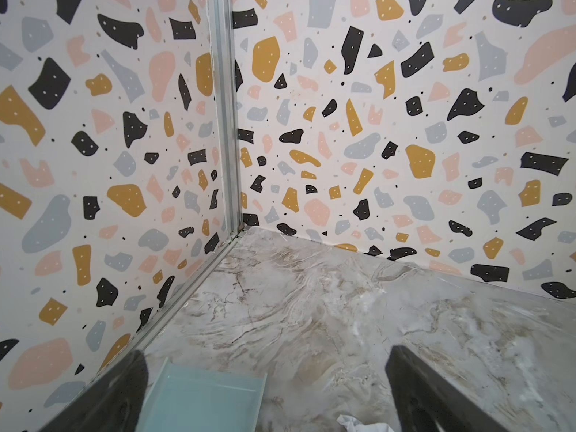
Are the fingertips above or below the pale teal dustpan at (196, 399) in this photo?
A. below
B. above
B

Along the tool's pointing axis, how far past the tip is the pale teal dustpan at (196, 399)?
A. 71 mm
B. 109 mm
B

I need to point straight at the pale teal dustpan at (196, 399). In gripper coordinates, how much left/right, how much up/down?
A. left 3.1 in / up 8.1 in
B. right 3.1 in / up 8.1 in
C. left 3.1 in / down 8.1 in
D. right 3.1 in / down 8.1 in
C

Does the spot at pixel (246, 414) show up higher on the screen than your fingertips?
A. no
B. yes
A

